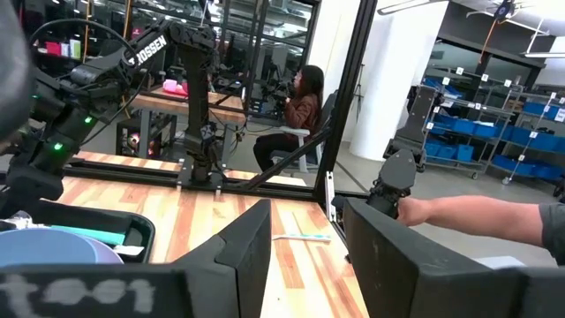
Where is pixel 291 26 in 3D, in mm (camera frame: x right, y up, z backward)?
(107, 1967, -4127)

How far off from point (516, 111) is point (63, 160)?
5287mm

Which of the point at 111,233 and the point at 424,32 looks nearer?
the point at 111,233

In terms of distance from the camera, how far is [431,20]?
12.544 ft

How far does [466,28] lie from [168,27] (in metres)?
5.020

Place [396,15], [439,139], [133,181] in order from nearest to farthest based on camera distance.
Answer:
[133,181]
[396,15]
[439,139]

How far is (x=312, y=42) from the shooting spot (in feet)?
12.830

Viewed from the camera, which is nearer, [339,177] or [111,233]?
[111,233]

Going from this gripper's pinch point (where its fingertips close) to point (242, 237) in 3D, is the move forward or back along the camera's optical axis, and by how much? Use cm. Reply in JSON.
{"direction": "back", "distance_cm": 3.7}

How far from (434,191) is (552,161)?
213.2 centimetres

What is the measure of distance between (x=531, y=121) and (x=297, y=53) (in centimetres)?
357.0

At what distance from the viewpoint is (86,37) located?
3.197m

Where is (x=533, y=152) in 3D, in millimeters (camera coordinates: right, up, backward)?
(3718, 141, -4214)

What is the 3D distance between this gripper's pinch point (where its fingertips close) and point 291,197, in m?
0.769

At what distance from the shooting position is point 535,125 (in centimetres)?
410.3

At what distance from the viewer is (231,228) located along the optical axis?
7.7cm

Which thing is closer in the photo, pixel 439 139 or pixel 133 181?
pixel 133 181

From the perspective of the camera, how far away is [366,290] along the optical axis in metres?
0.086

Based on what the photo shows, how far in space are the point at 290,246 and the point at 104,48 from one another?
12.205 ft

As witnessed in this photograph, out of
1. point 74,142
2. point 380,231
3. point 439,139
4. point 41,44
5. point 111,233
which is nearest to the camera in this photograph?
point 380,231

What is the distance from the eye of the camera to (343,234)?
0.742 meters

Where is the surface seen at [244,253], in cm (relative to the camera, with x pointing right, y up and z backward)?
(-0.9, -2.1, -6.4)

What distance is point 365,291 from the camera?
0.087 metres

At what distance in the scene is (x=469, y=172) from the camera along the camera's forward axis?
4.635 meters

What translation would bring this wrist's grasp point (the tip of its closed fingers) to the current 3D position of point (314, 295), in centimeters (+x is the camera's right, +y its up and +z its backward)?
(4.5, -22.2, -40.4)

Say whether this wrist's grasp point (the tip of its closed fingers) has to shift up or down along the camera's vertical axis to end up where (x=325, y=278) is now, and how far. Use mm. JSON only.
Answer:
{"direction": "down", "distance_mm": 211}

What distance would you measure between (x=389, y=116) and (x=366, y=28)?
12.132ft
